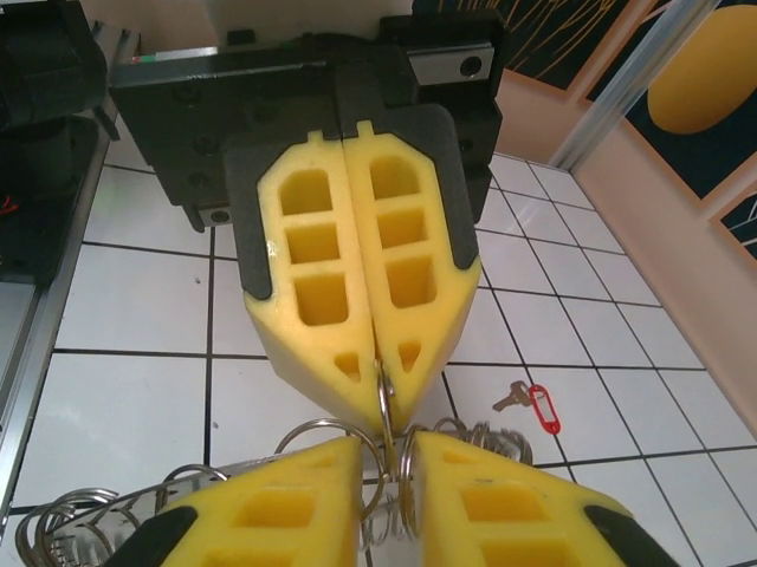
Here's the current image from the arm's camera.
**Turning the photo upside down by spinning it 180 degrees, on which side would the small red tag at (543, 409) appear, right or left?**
left

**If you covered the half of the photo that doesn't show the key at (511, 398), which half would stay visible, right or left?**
right

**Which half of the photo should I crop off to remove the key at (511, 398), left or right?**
right

